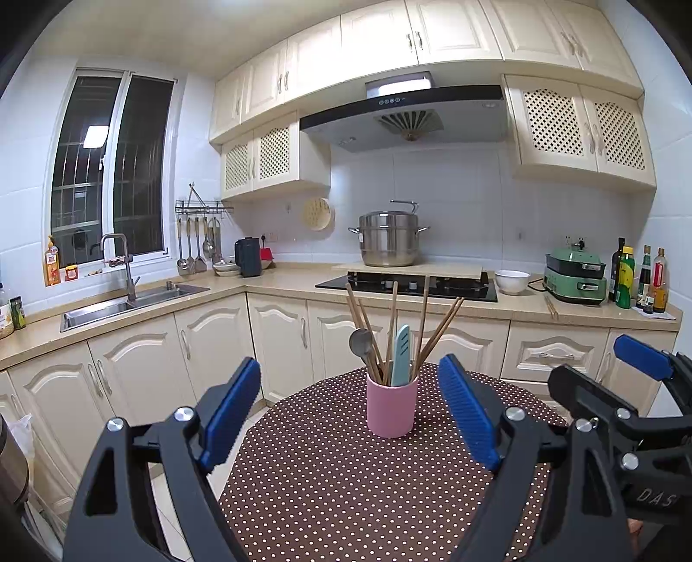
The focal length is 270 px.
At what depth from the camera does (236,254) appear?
4.837 feet

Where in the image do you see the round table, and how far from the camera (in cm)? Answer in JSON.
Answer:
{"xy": [329, 497], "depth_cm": 26.9}

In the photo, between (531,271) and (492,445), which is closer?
(492,445)

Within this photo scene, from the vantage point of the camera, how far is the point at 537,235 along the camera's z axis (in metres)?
1.090

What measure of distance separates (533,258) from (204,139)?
220.9 cm

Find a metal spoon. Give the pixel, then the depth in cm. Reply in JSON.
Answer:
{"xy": [361, 343], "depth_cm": 39.4}

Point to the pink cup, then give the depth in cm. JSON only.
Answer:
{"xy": [392, 405], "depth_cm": 37.0}

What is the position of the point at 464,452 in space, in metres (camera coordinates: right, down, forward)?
(0.180, 0.252, 0.326)

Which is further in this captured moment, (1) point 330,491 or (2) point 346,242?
(2) point 346,242

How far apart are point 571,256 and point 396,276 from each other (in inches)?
29.01

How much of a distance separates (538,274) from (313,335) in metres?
1.160

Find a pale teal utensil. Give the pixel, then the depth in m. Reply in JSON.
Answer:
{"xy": [401, 356], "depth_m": 0.358}

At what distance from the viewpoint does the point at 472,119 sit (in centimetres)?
90.7

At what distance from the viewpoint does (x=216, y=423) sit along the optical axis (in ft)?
0.229

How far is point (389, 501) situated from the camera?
25.8 centimetres

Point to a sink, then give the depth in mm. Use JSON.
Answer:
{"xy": [126, 303], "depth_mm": 1012}

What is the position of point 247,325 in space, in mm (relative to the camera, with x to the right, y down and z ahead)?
(-540, 194, 1348)

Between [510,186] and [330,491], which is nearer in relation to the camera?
[330,491]

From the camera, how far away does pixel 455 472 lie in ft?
0.955

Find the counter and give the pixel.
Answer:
(281, 283)

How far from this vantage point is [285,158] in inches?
53.48

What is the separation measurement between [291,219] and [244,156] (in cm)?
56.8

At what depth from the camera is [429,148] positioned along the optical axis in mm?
1271
